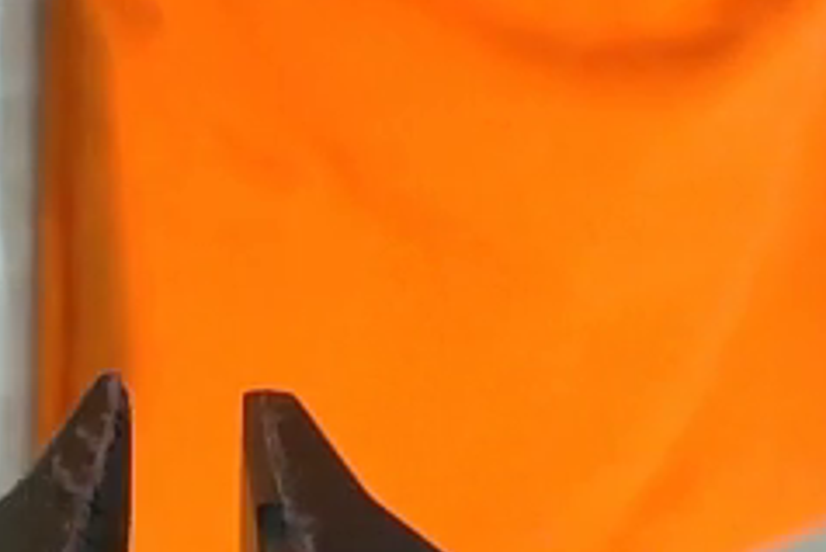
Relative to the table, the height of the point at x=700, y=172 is 1.7 centimeters.
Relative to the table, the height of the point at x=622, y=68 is 1.8 centimeters.
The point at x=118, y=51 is 1.5 centimeters above the table.
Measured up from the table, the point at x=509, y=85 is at 1.6 centimeters.
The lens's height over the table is 17.6 centimeters.
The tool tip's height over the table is 6.7 centimeters.
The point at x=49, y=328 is 0.0 centimeters above the table.
